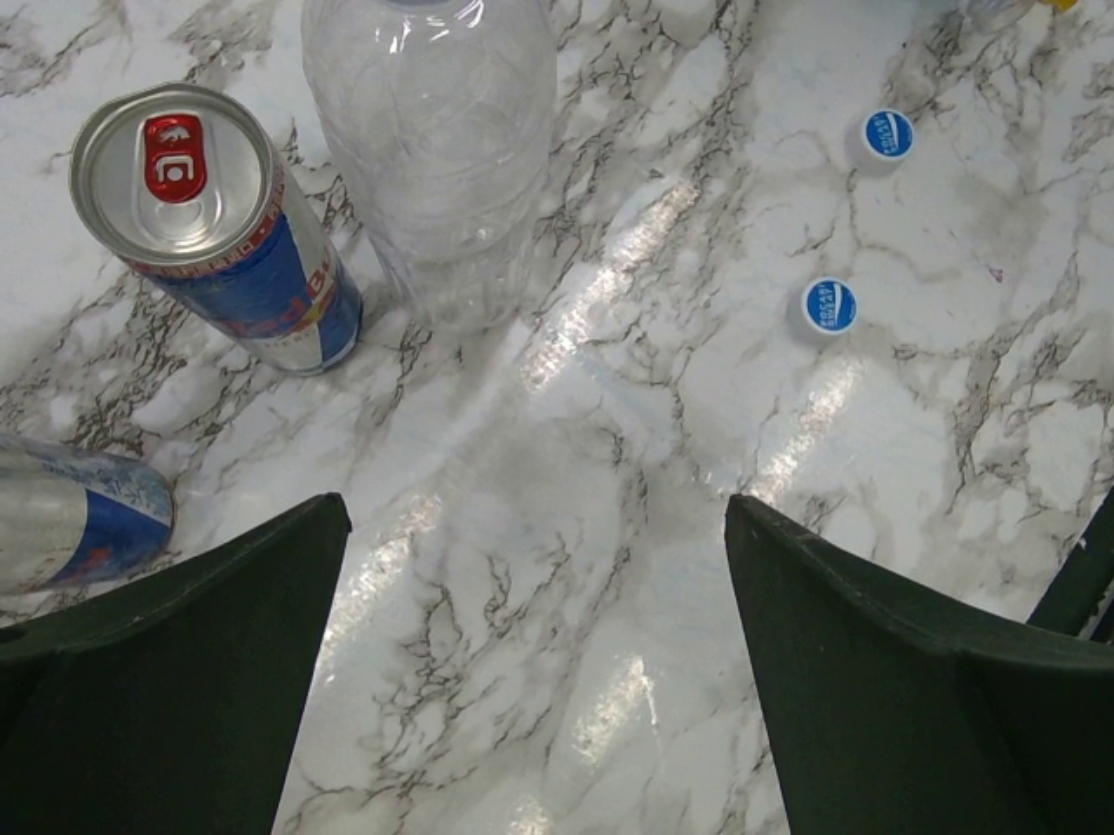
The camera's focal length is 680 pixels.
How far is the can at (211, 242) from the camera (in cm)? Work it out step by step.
True size: about 4.9 cm
Opposite edges: (168, 293), (282, 162)
Apparent size = sqrt((282 - 168)^2 + (293 - 162)^2) = 174 px
Depth = focal length * true size / apparent size = 680 * 4.9 / 174 = 19.1 cm
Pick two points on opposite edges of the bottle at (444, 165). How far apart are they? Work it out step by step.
True size: about 5.8 cm
Opposite edges: (336, 165), (545, 165)
Apparent size = 545 - 336 = 209 px
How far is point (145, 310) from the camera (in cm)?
30.1
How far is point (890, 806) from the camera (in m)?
0.077
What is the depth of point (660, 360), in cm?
32.1
